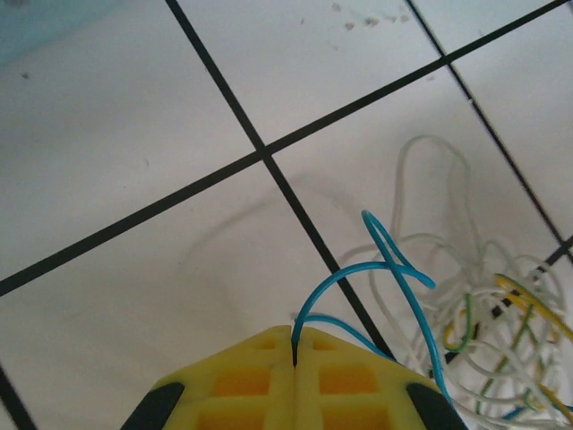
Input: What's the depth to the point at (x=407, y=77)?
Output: 0.152 metres
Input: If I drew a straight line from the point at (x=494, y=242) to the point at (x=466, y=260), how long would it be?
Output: 0.017 metres
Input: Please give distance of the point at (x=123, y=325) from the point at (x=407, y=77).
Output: 0.145 metres
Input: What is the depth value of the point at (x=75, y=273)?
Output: 0.105 metres
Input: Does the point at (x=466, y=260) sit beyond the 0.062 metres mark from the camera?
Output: yes
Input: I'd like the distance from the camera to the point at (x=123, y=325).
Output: 0.105 metres
